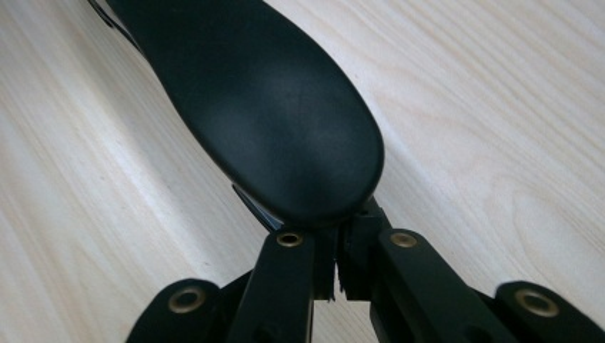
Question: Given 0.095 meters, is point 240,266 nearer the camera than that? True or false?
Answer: False

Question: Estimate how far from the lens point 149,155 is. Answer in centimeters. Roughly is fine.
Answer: Point 149,155 is at a depth of 17 centimeters.

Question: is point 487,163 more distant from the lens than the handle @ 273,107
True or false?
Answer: True

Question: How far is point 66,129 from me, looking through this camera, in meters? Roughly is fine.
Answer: The camera sees point 66,129 at a depth of 0.18 meters.

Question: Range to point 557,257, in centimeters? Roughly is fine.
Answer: Relative to the camera, point 557,257 sits at a depth of 15 centimeters.

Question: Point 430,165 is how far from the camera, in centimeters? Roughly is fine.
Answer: Point 430,165 is at a depth of 16 centimeters.

